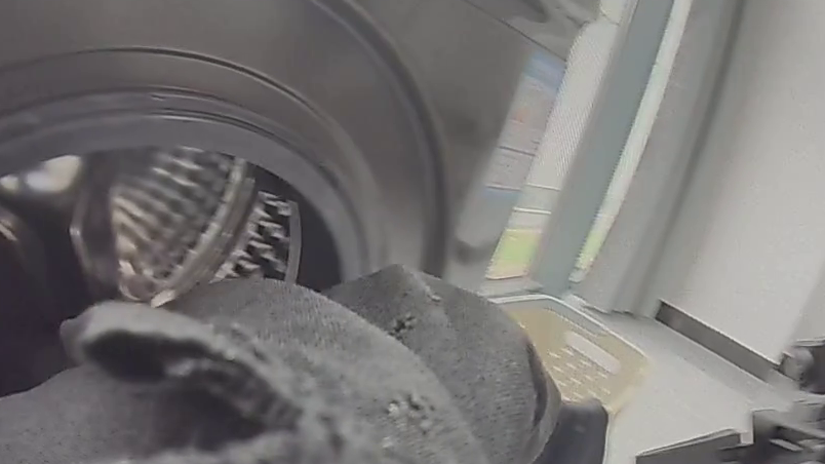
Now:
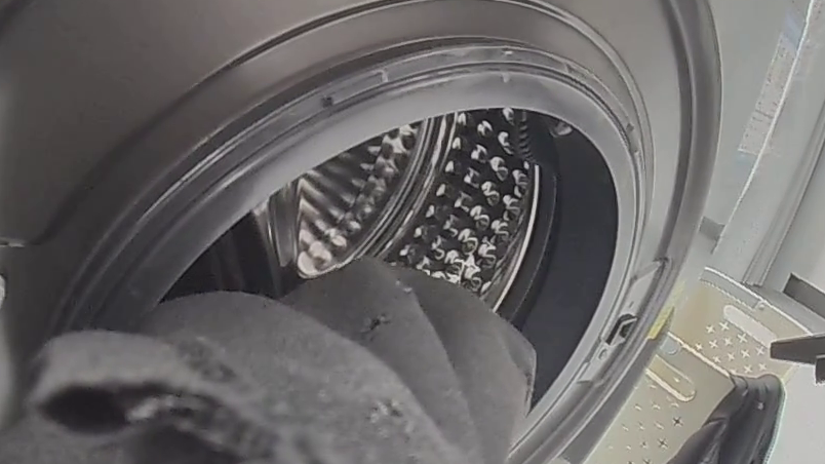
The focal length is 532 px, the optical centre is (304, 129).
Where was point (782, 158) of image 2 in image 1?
[636, 197]
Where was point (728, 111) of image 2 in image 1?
[466, 152]
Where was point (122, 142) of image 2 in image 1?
out of view
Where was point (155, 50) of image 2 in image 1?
out of view
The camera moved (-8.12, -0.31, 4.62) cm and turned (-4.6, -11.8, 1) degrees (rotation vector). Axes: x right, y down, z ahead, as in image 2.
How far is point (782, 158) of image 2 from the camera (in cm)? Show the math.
Same point in image 1: (636, 197)
Lens distortion: too large to triangulate
Depth by eye ≈ 153.8 cm
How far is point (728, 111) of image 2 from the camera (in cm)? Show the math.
Same point in image 1: (466, 152)
Lens distortion: too large to triangulate
Depth by eye ≈ 27.3 cm
